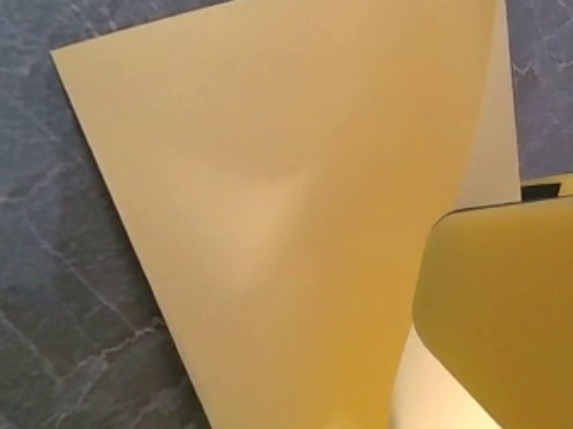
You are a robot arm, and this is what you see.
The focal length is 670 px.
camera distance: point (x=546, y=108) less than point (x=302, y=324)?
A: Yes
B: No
B
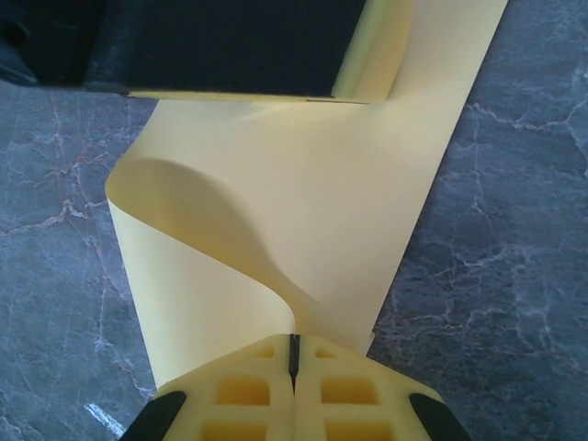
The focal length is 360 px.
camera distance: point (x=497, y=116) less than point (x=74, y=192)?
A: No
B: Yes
B
